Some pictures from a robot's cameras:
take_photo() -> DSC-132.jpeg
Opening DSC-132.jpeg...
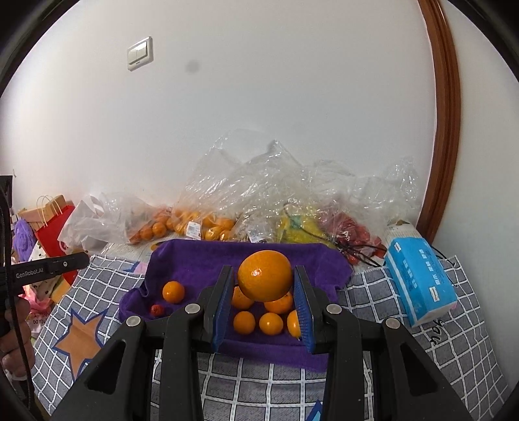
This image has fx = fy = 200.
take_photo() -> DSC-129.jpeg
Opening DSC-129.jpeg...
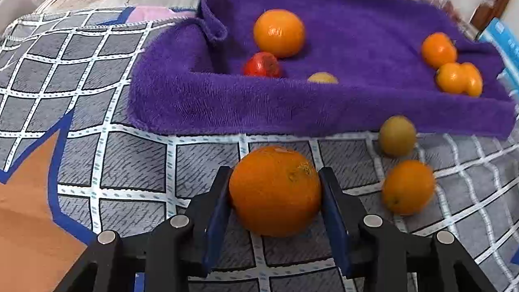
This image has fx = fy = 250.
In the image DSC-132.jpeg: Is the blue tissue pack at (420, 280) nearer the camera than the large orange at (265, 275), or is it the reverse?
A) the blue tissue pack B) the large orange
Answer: B
